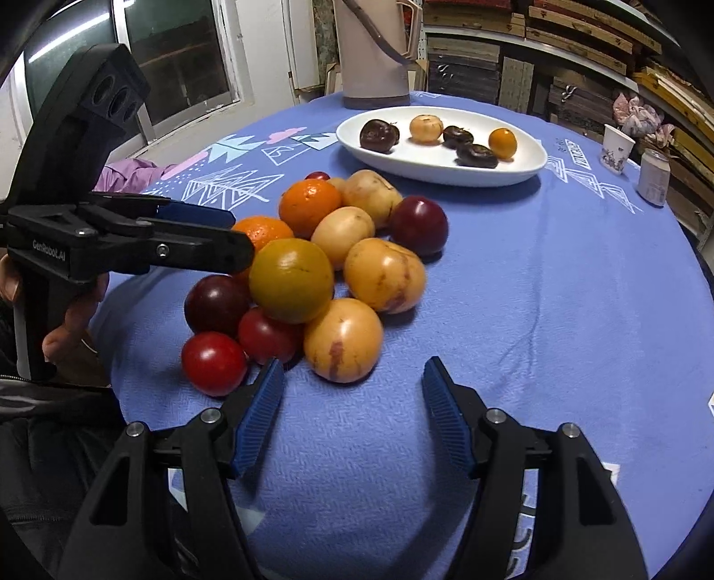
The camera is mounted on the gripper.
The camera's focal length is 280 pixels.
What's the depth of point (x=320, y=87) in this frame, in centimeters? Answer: Roughly 138.5 cm.
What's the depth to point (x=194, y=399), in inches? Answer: 4.9 in.
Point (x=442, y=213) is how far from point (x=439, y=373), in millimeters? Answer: It comes to 106 mm.
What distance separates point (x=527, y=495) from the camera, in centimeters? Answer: Close to 7.7 cm.
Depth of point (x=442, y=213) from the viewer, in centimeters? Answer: It's roughly 16.3 cm from the lens.
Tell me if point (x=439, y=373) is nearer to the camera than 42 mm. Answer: no
